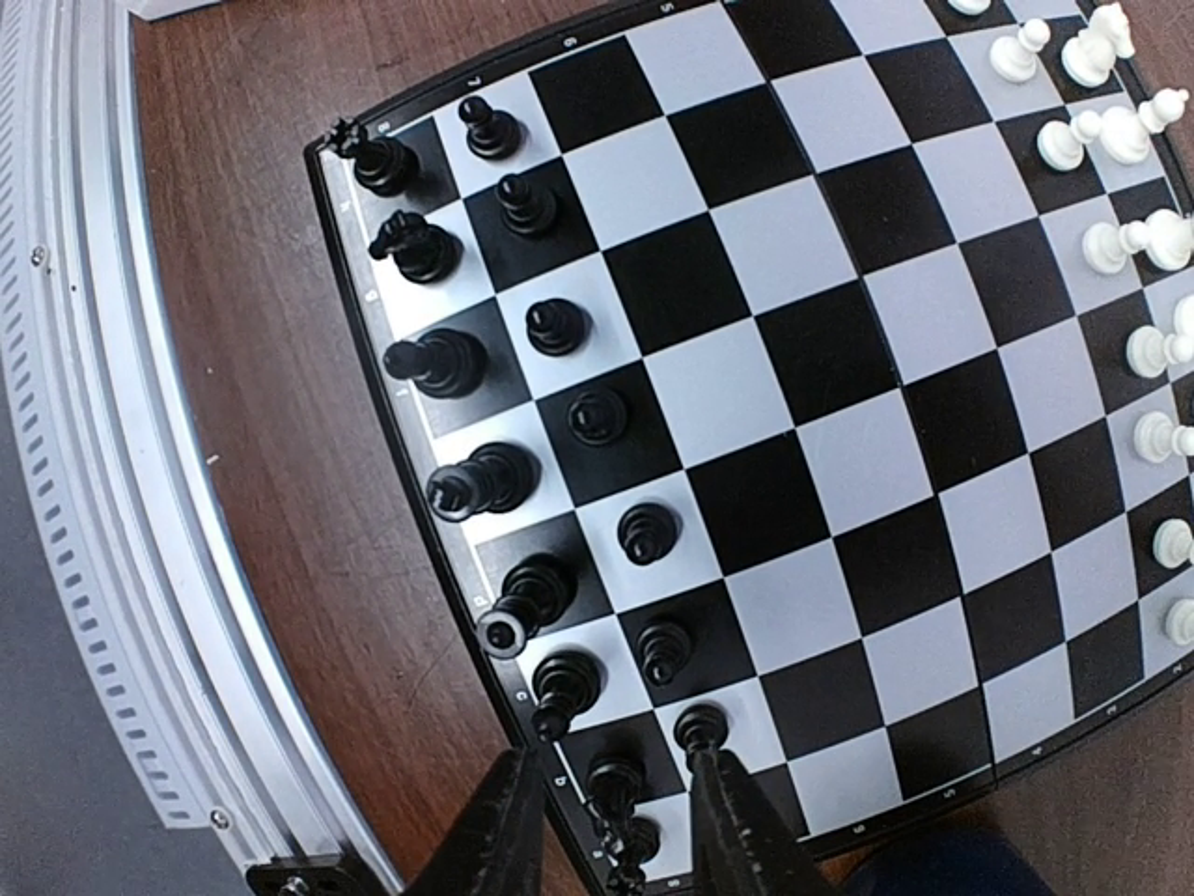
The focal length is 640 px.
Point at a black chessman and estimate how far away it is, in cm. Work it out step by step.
Location: (444, 363)
Opposite edges: (434, 331), (434, 396)
Span in pixels = 396 - 331 = 65 px
Actual span: about 1.8 cm
Depth = focal length * actual span / span in pixels = 640 * 1.8 / 65 = 17.7 cm
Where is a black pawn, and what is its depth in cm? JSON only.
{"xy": [495, 135], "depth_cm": 16.0}
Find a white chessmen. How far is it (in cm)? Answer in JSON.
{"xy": [1013, 55], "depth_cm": 13.9}
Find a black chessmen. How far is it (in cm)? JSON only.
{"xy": [424, 252], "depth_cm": 16.0}
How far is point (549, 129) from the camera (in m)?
0.166
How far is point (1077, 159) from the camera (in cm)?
14.1
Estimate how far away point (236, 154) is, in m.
0.198
